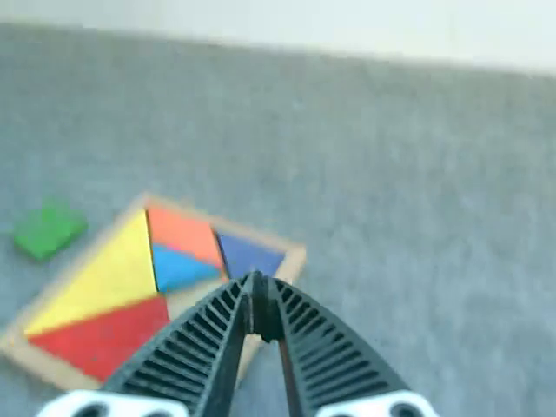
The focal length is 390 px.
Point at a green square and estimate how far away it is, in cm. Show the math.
Location: (49, 228)
Edge pixels: (20, 247), (74, 211)
Apparent size = sqrt((74 - 20)^2 + (247 - 211)^2) = 65 px
Physical size: about 4.1 cm
Depth = focal length * physical size / apparent size = 390 * 4.1 / 65 = 24.6 cm
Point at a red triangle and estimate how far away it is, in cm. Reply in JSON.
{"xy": [97, 343], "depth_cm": 19.3}
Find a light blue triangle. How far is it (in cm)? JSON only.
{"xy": [178, 271], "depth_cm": 22.2}
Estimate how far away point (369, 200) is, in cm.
27.0
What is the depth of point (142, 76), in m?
0.40
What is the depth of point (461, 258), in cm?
23.4
